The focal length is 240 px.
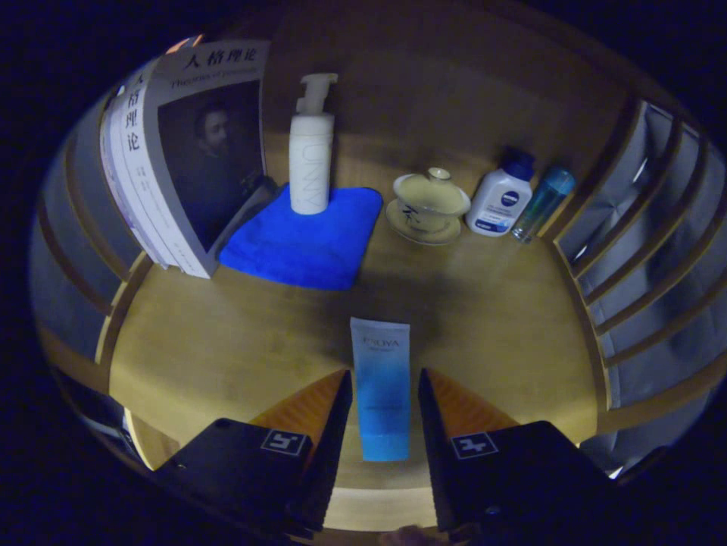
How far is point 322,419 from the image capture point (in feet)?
0.28

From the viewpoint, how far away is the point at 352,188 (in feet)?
0.93

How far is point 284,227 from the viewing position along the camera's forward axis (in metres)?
0.23

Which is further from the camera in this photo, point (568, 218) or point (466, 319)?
point (568, 218)

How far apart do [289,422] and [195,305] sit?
0.543 ft

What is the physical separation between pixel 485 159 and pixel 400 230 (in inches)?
5.52

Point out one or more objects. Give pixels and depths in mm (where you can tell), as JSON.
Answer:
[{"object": "leaning book", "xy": [186, 152]}, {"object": "white lotion bottle", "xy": [500, 198], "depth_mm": 222}, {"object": "white pump bottle", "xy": [312, 152], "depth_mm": 207}, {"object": "wooden countertop", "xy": [494, 318], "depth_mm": 197}, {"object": "saucer", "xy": [425, 236], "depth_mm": 249}, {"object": "clear blue bottle", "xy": [543, 203]}]

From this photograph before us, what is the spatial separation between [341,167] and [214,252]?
7.13 inches

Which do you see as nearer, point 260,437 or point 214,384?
point 260,437

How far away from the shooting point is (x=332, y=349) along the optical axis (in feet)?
0.57

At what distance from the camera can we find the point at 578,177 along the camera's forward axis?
19.7 cm

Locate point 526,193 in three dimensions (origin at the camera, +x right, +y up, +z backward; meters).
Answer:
(0.174, 0.102, -0.208)

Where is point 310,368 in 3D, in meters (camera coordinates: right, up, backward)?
(-0.040, -0.079, -0.161)

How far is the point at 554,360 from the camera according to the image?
0.542 ft

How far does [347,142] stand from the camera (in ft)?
0.78

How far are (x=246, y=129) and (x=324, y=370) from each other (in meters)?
0.29

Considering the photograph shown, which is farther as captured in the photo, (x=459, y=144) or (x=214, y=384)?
(x=459, y=144)

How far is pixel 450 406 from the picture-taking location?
0.09 metres
